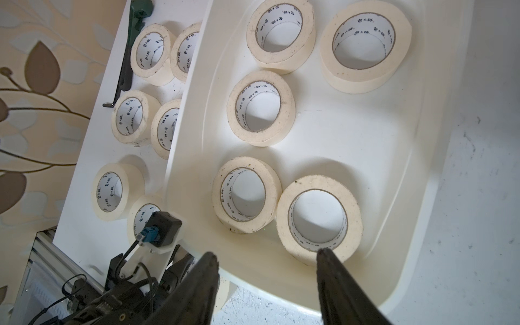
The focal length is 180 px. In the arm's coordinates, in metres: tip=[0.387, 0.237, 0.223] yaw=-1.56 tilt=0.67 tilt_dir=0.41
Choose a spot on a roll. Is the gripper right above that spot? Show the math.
Roll: pixel (372, 17)
Where the gripper would land: (302, 212)
Error right in the picture ≈ 0.110 m
Error up in the picture ≈ 0.267 m
Picture right, in the arm's axes = (cos(yaw), sin(yaw)) = (cos(-1.56), sin(-1.56)) = (0.011, -1.000)
Picture up, in the arm's axes = (-sin(yaw), cos(yaw)) = (1.000, 0.011)
Move = error right · picture right + error up · picture up = 0.110 · (0.011, -1.000) + 0.267 · (1.000, 0.011) = (0.268, -0.107) m
New position = tip + move = (0.387, 0.237) + (0.268, -0.107) = (0.655, 0.130) m
Length of the move = √(0.268² + (-0.107)²) = 0.289 m
Lined up (within 0.02 m)? 0.289 ≥ 0.02, so no
